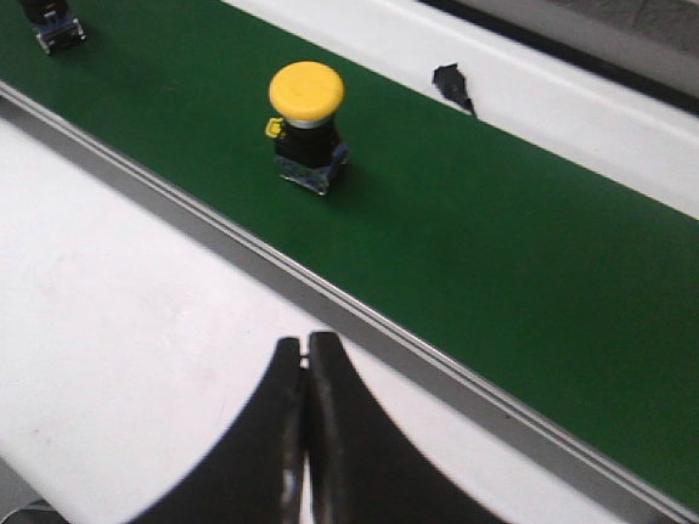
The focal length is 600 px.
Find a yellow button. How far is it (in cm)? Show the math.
Position in the image: (305, 91)
Endpoints: (269, 91), (343, 91)
Size in pixels = 343 - 269 = 74 px
True size ~ 3.6 cm
Depth = focal length * true size / size in pixels = 600 * 3.6 / 74 = 29.2 cm
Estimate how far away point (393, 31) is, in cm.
52.3
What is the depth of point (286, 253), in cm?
33.7
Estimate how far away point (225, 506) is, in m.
0.063
